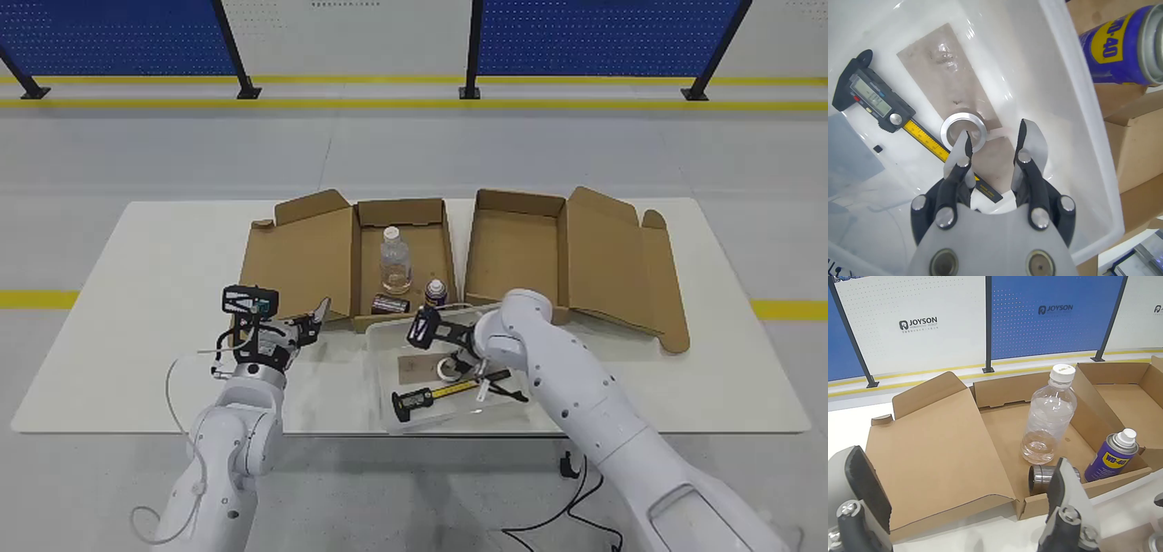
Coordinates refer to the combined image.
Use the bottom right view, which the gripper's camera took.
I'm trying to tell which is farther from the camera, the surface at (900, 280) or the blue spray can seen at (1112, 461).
the surface at (900, 280)
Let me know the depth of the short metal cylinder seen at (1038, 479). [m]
0.299 m
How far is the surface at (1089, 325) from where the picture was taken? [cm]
246.8 cm
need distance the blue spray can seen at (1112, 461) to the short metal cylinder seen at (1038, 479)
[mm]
110 mm
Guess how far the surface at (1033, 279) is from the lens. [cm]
207.8 cm
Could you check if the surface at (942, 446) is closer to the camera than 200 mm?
no
